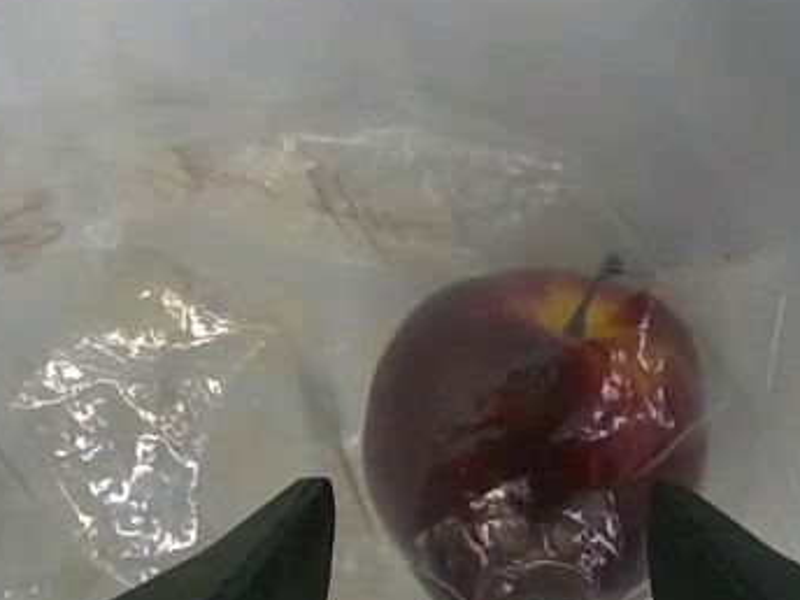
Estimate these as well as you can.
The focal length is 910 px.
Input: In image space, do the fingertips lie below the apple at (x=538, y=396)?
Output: yes
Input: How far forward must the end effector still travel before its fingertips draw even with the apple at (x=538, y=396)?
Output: 1.3 in
